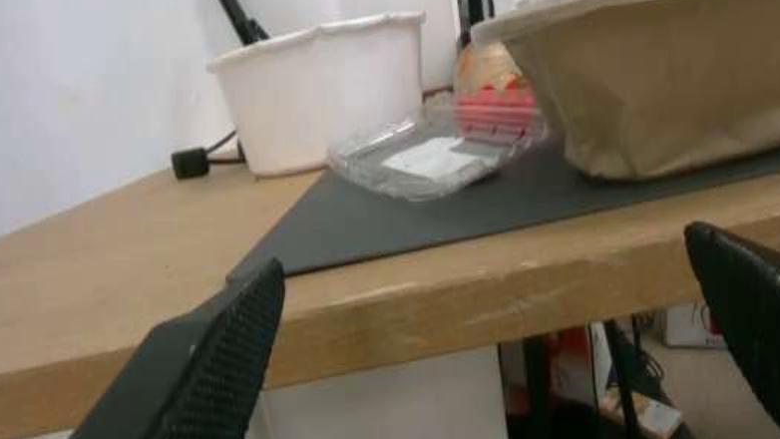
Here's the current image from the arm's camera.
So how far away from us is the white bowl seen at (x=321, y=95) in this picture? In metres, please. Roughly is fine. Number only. 0.44
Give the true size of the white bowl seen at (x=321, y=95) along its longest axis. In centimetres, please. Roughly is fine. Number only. 19
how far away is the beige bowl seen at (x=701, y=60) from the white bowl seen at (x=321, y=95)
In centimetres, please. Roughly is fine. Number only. 33
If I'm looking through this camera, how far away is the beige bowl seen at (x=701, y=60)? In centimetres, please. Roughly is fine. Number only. 19
